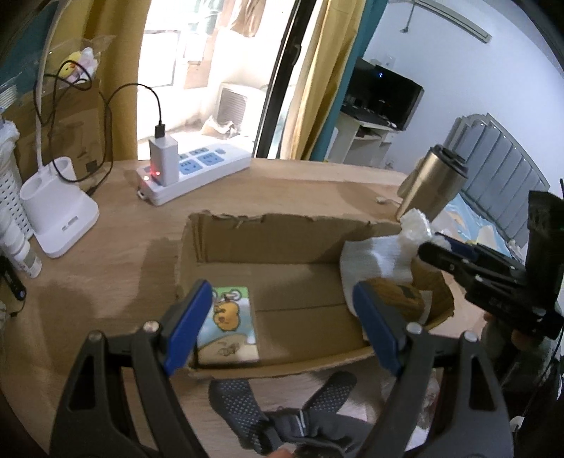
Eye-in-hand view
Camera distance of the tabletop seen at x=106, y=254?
About 0.184 meters
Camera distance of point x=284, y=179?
About 0.373 meters
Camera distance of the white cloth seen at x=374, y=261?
About 0.220 meters
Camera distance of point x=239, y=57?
About 1.771 meters
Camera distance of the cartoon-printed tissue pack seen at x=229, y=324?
About 0.150 meters
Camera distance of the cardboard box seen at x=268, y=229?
About 0.198 meters
